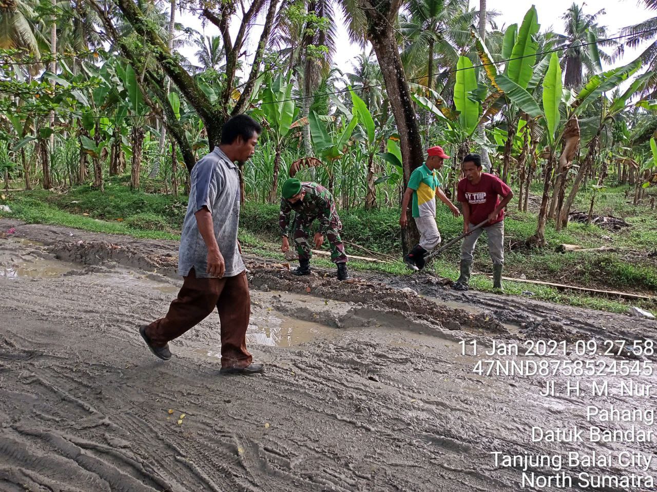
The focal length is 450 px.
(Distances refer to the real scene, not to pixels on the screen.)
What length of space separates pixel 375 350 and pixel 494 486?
170cm

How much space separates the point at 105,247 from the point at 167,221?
181 inches

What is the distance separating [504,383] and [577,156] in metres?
11.9

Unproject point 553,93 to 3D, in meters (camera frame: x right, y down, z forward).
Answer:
(3.61, -2.45, 7.25)

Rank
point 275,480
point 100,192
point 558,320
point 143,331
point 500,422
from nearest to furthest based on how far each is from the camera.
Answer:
1. point 275,480
2. point 500,422
3. point 143,331
4. point 558,320
5. point 100,192

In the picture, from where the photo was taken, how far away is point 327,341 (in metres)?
3.94

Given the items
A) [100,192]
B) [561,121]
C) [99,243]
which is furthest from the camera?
[100,192]

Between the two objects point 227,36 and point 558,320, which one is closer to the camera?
point 558,320

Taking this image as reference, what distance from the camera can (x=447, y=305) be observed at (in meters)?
5.29

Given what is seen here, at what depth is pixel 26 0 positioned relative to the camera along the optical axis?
22.4m

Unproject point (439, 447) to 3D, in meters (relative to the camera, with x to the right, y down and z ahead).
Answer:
(0.57, 1.04, 2.33)

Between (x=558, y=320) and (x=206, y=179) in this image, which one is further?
(x=558, y=320)

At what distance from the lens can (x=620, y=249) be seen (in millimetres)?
8500

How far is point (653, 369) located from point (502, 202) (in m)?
2.61

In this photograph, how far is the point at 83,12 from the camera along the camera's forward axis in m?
10.7

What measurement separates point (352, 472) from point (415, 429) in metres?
0.52

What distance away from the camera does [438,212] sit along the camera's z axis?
444 inches

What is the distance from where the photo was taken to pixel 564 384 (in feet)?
10.4

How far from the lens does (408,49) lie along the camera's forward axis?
17.9 metres

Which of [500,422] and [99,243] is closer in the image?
[500,422]

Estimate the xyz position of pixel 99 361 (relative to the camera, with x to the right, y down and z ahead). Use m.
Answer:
(-1.65, 0.83, 3.25)

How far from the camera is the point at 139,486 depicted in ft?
6.59

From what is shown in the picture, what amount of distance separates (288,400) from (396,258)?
20.0ft
